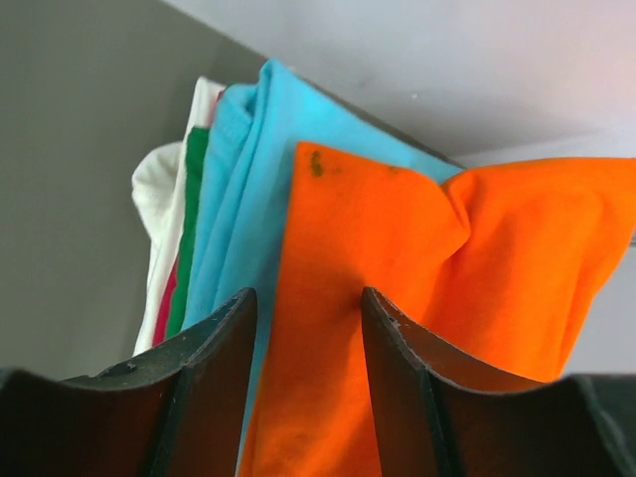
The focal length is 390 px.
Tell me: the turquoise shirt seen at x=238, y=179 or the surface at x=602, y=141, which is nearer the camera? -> The turquoise shirt seen at x=238, y=179
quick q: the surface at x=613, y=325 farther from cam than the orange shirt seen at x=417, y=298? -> Yes
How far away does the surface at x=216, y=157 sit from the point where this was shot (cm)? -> About 15.4 cm
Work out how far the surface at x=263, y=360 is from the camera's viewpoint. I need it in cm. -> About 14.3 cm
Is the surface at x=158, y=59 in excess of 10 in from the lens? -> No
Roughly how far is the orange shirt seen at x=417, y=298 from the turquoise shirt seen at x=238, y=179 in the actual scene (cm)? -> About 8.7 cm
